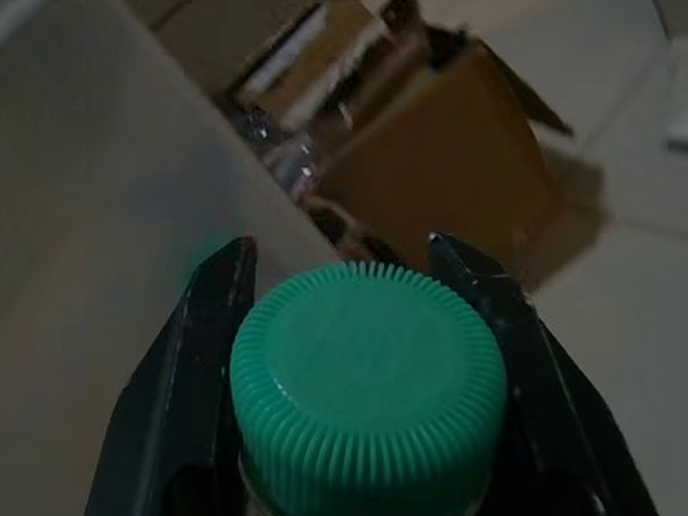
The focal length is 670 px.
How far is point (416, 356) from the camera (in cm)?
6.8
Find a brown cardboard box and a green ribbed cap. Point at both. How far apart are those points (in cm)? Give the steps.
Brown cardboard box: at (450, 161), depth ≈ 83.1 cm
Green ribbed cap: at (371, 378), depth ≈ 6.6 cm
Gap across the image ≈ 18.9 cm
Depth gap = 83.1 − 6.6 = 76.5 cm
Distance = √(gap across the image² + depth gap²) = √(18.9² + 76.5²) = 78.8 cm
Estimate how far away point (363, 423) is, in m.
0.06
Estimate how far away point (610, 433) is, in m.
0.07
